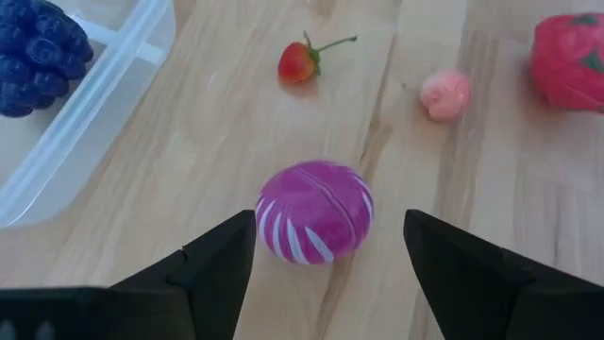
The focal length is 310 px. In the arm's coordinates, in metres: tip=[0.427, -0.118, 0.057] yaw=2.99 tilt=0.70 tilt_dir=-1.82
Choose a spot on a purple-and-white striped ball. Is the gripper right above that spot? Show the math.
Purple-and-white striped ball: at (314, 212)
Spot straight below the gripper: (326, 233)
Error right in the picture: about -0.005 m
Error up in the picture: about 0.008 m
Picture right, in the arm's axes = (cos(yaw), sin(yaw)) = (cos(2.99), sin(2.99)) = (-0.989, 0.151)
Picture up, in the arm's axes = (-sin(yaw), cos(yaw)) = (-0.151, -0.989)
Move = error right * picture right + error up * picture up = -0.005 * (-0.989, 0.151) + 0.008 * (-0.151, -0.989) = (0.004, -0.009) m
Target = tip + move = (0.427, -0.118) + (0.004, -0.009) = (0.431, -0.127) m
Distance to move = sqrt(0.004^2 + (-0.009)^2) = 0.010 m
Lined up (within 0.02 m)? 0.010 < 0.02, so yes
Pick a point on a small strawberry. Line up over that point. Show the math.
Small strawberry: at (297, 61)
Spot straight below the gripper: (326, 233)
Error right in the picture: about -0.011 m
Error up in the picture: about 0.108 m
Picture right, in the arm's axes = (cos(yaw), sin(yaw)) = (cos(2.99), sin(2.99)) = (-0.989, 0.151)
Picture up, in the arm's axes = (-sin(yaw), cos(yaw)) = (-0.151, -0.989)
Move = error right * picture right + error up * picture up = -0.011 * (-0.989, 0.151) + 0.108 * (-0.151, -0.989) = (-0.005, -0.108) m
Target = tip + move = (0.427, -0.118) + (-0.005, -0.108) = (0.422, -0.226) m
Distance to move = sqrt((-0.005)^2 + (-0.108)^2) = 0.108 m
Already lined up (within 0.02 m)? 0.108 >= 0.02, so no
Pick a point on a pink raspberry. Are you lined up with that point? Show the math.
Pink raspberry: at (444, 93)
Spot straight below the gripper: (326, 233)
Error right in the picture: about 0.073 m
Error up in the picture: about 0.084 m
Picture right, in the arm's axes = (cos(yaw), sin(yaw)) = (cos(2.99), sin(2.99)) = (-0.989, 0.151)
Picture up, in the arm's axes = (-sin(yaw), cos(yaw)) = (-0.151, -0.989)
Move = error right * picture right + error up * picture up = 0.073 * (-0.989, 0.151) + 0.084 * (-0.151, -0.989) = (-0.085, -0.072) m
Target = tip + move = (0.427, -0.118) + (-0.085, -0.072) = (0.342, -0.190) m
Distance to move = sqrt((-0.085)^2 + (-0.072)^2) = 0.111 m
Lined up (within 0.02 m)? 0.111 >= 0.02, so no
